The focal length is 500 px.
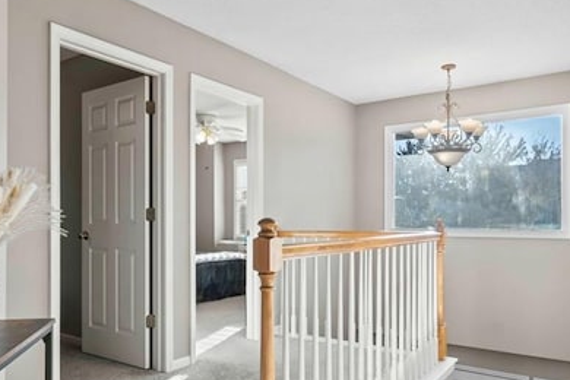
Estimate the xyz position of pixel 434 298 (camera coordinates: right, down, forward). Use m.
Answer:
(1.06, 0.78, 3.62)

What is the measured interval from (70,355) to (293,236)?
192 centimetres

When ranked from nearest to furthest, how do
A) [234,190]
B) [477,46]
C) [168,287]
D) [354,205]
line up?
[168,287] < [477,46] < [354,205] < [234,190]

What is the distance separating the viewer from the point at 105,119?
12.6ft

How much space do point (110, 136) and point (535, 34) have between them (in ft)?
11.0

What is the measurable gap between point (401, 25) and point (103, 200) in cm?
259

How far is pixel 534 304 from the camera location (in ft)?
16.5

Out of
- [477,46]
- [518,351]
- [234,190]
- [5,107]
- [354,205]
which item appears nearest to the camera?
[5,107]

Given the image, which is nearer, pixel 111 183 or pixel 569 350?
pixel 111 183

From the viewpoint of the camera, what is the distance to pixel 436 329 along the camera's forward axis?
3.61 meters

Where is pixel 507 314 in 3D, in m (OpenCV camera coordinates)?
(2.25, 1.26, 5.16)

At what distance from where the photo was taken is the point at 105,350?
12.1 ft

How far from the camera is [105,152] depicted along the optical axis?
3832mm

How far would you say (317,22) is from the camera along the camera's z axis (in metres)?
3.65

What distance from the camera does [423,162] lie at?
19.3 feet

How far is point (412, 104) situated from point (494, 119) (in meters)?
0.90

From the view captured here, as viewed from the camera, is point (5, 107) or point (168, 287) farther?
point (168, 287)

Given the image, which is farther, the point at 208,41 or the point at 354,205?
the point at 354,205

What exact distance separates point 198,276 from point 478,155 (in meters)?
3.65

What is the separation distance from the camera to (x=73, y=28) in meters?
2.85

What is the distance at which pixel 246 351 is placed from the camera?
13.1 ft

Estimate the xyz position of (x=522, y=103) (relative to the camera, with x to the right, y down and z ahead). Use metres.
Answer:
(2.40, -0.88, 5.20)

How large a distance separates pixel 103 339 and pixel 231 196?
568 centimetres
